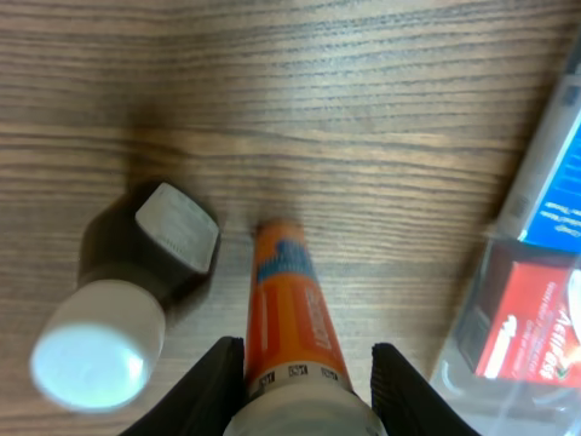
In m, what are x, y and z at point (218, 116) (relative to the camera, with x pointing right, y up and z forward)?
(-0.035, 0.049, 0.191)

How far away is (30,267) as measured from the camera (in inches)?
8.32

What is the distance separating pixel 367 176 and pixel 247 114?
0.069m

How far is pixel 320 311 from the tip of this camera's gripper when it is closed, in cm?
2.3

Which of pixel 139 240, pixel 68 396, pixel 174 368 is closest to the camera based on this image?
pixel 68 396

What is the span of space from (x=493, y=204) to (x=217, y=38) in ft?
0.553

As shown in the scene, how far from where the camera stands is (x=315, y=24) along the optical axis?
17.9 centimetres

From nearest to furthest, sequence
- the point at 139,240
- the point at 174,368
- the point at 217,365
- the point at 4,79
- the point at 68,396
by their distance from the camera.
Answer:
the point at 217,365 < the point at 68,396 < the point at 139,240 < the point at 4,79 < the point at 174,368

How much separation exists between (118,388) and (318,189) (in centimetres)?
13.2

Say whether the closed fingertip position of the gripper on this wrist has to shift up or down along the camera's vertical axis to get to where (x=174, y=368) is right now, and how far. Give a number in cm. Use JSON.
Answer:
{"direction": "down", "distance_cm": 5.7}

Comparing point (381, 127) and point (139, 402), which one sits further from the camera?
point (139, 402)

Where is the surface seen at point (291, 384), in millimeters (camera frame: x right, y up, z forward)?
(0, -32, 76)

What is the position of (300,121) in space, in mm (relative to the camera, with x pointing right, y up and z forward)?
(5, 47, 194)

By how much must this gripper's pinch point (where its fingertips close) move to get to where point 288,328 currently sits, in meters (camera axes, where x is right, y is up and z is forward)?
(-0.003, 0.006, 0.005)

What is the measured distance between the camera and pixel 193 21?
0.176 m

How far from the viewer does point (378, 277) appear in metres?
0.227

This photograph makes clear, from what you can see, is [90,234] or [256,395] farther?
[90,234]

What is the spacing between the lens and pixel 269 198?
0.206 meters

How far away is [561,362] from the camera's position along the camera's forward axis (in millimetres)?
212

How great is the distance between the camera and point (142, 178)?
199 millimetres

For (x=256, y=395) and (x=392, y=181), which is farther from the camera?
(x=392, y=181)

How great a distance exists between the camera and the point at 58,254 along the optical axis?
0.210 m

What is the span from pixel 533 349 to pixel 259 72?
0.205 m

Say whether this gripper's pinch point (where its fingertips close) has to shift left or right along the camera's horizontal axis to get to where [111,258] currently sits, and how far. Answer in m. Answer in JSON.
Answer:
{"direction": "left", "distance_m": 0.060}

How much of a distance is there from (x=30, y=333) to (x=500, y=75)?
0.946 ft

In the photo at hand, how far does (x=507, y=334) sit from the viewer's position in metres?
0.205

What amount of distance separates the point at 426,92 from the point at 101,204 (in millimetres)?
173
